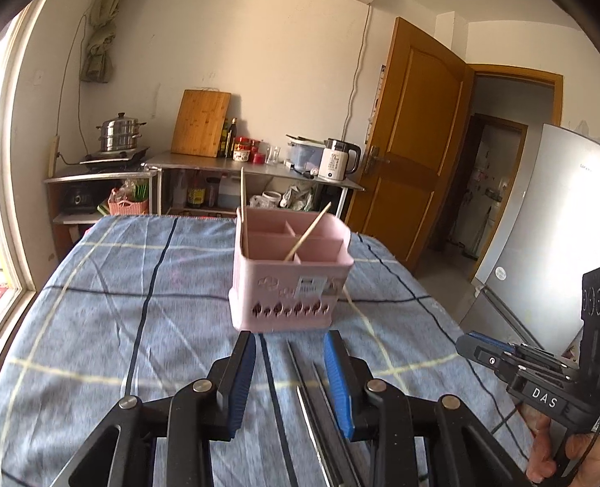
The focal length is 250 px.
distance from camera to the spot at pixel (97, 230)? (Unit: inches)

18

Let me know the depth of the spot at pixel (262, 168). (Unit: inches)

54

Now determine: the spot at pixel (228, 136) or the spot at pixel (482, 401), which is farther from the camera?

spot at pixel (228, 136)

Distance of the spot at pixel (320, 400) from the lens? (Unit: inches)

10

